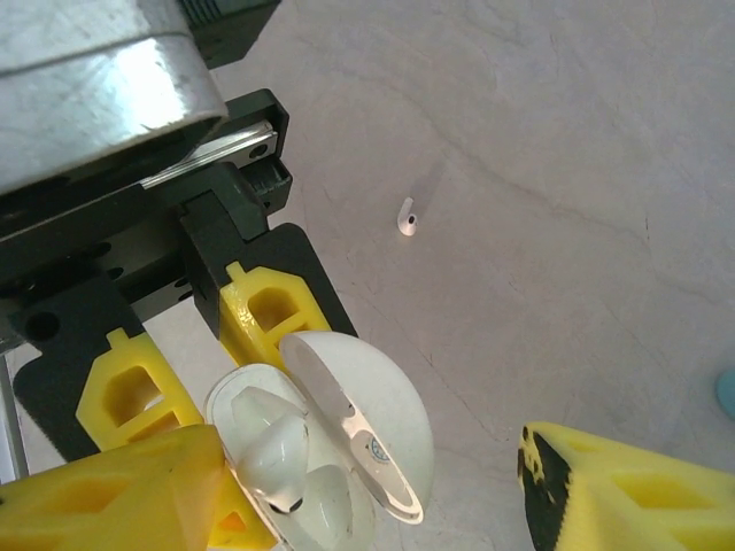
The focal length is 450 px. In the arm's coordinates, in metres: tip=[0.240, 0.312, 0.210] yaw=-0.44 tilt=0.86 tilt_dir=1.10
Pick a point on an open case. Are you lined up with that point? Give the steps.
Open case: at (368, 390)
Going straight down, the gripper lands at: (369, 447)
Error right in the picture ≈ -0.001 m
Error up in the picture ≈ 0.011 m
Picture right, in the arm's axes = (cos(yaw), sin(yaw)) = (cos(-0.44), sin(-0.44)) = (0.905, -0.426)
Picture up, in the arm's axes = (-sin(yaw), cos(yaw)) = (0.426, 0.905)
Move = error right × picture right + error up × picture up = -0.001 × (0.905, -0.426) + 0.011 × (0.426, 0.905) = (0.004, 0.010) m
Target = tip + move = (0.240, 0.312) + (0.004, 0.010) = (0.244, 0.322) m
Length of the move = √(0.004² + 0.010²) = 0.011 m
Lined up (within 0.02 m)? 0.011 < 0.02, so yes
